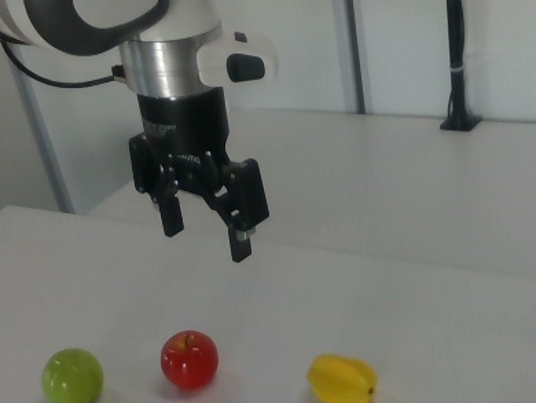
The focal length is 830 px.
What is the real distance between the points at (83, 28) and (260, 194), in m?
0.222
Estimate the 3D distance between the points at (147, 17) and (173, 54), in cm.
5.1
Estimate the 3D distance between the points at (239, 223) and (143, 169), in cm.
11.9
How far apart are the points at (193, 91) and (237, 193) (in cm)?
9.6
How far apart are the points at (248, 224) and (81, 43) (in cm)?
21.9
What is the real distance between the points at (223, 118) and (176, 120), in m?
0.048
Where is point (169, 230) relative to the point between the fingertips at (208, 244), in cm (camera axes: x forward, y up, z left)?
1.2, 1.5, 4.1
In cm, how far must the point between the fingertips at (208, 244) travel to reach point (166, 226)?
4.7
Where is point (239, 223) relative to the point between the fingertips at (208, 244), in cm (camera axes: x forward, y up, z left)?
-5.8, 1.5, -3.9
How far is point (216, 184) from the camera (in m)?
0.763
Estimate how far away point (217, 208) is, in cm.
76.5
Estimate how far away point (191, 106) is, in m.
0.710
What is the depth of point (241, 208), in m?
0.750
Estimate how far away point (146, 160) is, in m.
0.808
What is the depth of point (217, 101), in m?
0.729
